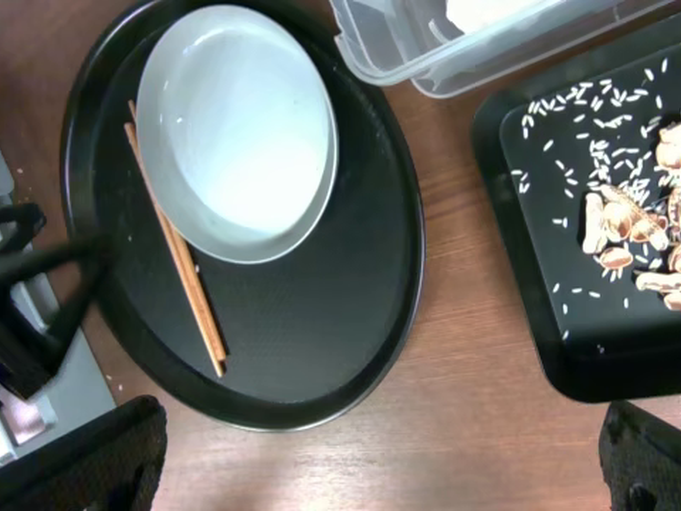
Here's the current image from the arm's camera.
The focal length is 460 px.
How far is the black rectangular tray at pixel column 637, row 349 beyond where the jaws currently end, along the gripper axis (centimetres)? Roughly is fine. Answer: About 16 cm
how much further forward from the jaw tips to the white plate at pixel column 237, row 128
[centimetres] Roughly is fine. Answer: About 30 cm
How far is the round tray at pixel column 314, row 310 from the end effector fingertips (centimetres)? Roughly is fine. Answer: About 29 cm
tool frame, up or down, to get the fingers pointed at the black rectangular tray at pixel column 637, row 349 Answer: Down
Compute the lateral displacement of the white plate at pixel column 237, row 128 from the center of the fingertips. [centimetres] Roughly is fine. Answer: 11 cm left
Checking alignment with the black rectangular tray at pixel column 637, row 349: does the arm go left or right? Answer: Right
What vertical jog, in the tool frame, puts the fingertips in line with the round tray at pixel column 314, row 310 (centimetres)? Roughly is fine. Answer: 13 cm down
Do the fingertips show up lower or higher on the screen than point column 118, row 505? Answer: Higher
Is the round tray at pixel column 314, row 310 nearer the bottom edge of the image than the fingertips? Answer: No
